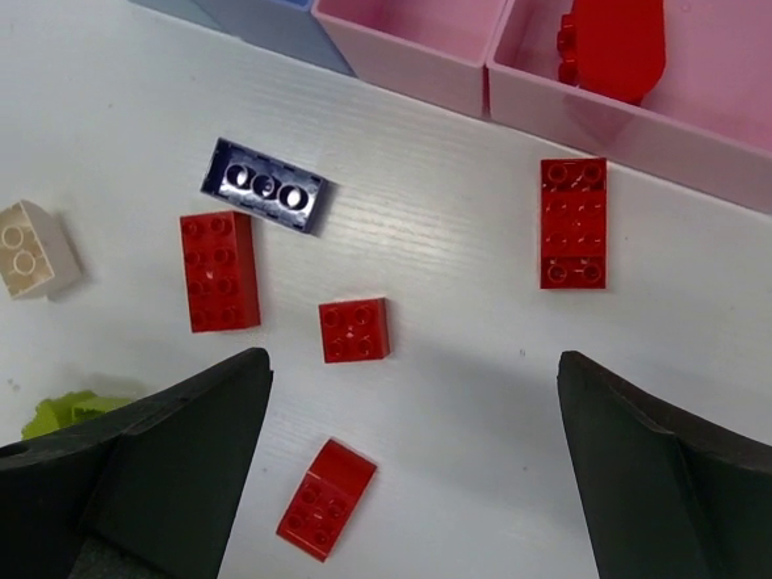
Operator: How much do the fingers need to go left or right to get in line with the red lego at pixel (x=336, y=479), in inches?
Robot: 1.8 inches to the left
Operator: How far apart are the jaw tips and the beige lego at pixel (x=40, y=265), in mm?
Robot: 252 millimeters
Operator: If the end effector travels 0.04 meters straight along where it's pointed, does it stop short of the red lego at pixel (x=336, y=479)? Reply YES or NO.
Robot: NO
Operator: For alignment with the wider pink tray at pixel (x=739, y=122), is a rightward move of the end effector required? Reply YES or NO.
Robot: YES
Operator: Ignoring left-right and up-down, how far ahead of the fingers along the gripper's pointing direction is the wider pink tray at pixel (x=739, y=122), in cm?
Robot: 14.8 centimeters
